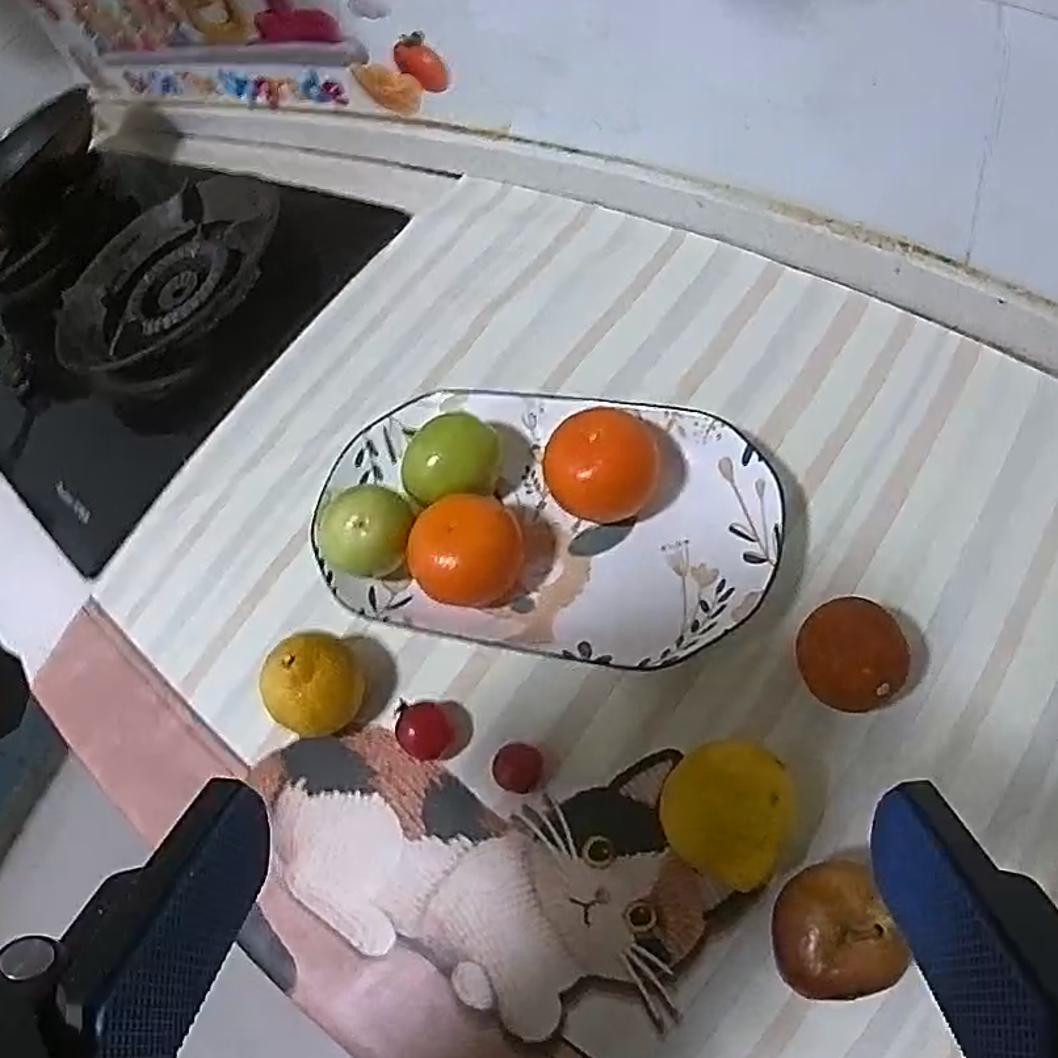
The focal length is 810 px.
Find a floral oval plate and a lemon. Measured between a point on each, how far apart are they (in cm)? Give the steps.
Floral oval plate: at (641, 593), depth: about 44.0 cm
Lemon: at (729, 801), depth: about 33.3 cm
Gap in the image plane: about 9.0 cm
Depth gap = 44.0 - 33.3 = 10.7 cm
Distance = sqrt(gap in the image plane^2 + depth gap^2) = sqrt(9.0^2 + 10.7^2) = 14.0 cm
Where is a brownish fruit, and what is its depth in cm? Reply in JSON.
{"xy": [831, 926], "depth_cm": 30.1}
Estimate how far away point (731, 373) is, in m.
0.499
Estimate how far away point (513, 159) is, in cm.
60.6
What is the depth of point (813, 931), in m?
0.303
